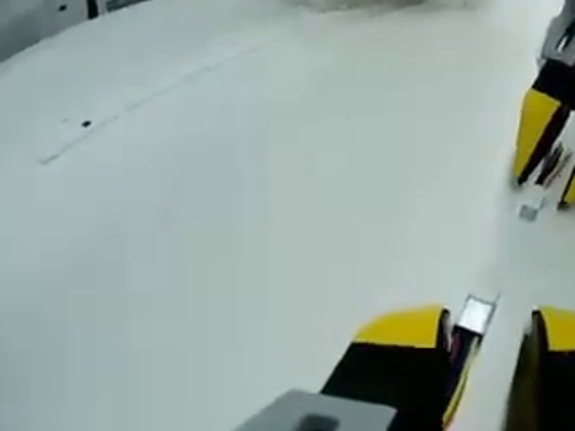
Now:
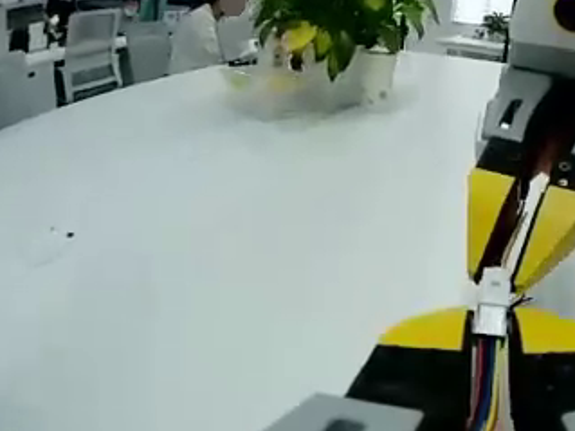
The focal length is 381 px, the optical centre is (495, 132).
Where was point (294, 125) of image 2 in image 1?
[361, 14]
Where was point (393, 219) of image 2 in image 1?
[499, 100]
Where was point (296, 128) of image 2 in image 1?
[364, 17]
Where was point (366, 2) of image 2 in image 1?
out of view
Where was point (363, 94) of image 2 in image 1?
out of view
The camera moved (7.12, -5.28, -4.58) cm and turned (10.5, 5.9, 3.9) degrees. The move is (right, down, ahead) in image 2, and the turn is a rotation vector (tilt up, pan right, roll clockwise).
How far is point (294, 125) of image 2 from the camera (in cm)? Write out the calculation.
Same point in image 1: (361, 14)
Lens distortion: too large to triangulate
Depth ≈ 57.2 cm
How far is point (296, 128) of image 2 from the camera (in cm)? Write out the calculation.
Same point in image 1: (364, 17)
Lens distortion: too large to triangulate
Depth ≈ 55.9 cm
